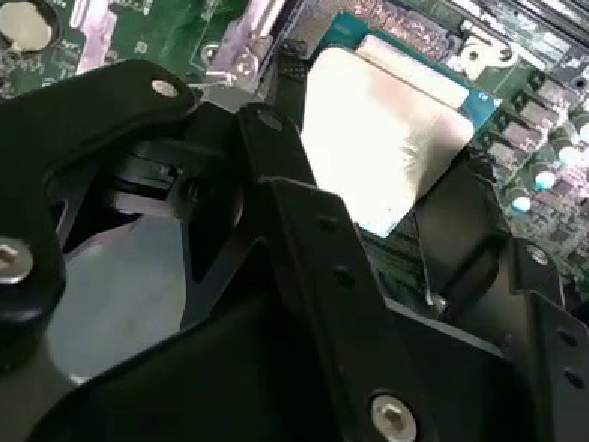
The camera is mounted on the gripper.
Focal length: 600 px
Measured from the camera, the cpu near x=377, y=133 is 14.4 centimeters away.
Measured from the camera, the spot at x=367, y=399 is 6.3 centimeters away.
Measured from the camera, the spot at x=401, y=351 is 7.1 centimeters away.
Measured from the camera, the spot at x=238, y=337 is 7.3 centimeters away.
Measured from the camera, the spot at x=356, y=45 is 13.4 centimeters away.
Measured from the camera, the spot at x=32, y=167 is 7.6 centimeters away.
